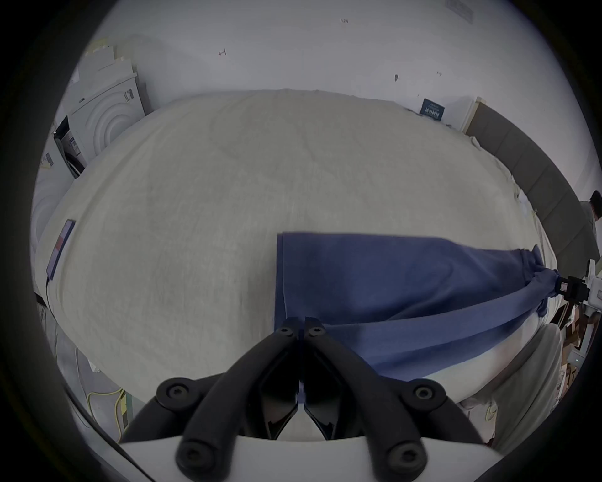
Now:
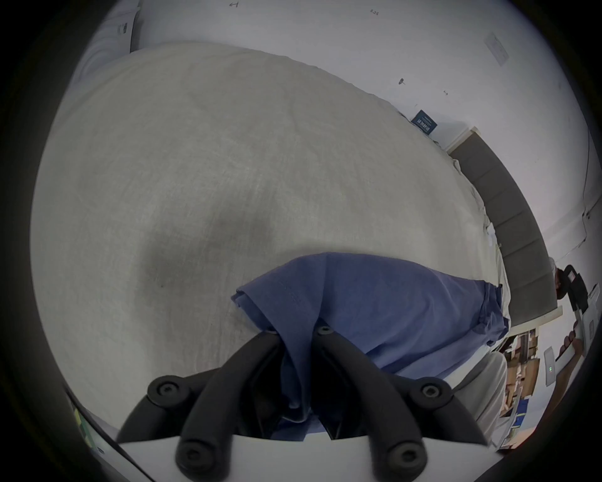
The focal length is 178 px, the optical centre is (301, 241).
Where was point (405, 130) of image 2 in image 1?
[413, 125]
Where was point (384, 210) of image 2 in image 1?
[400, 205]
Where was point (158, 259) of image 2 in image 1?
[230, 266]
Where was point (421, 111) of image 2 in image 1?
[426, 99]
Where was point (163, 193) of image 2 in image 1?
[226, 224]
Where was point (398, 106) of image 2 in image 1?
[402, 102]
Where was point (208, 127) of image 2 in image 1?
[245, 172]
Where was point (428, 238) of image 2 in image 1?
[450, 220]
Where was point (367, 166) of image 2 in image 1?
[379, 171]
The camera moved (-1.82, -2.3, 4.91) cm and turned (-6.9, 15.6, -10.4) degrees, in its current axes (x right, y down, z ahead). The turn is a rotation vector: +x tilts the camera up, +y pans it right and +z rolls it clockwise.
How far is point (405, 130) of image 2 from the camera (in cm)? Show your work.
Same point in image 1: (413, 125)
Lens distortion: too large to triangulate
Depth by eye ~ 50.6 cm
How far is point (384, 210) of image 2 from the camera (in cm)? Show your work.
Same point in image 1: (400, 205)
Lens distortion: too large to triangulate
Depth by eye ~ 21.6 cm
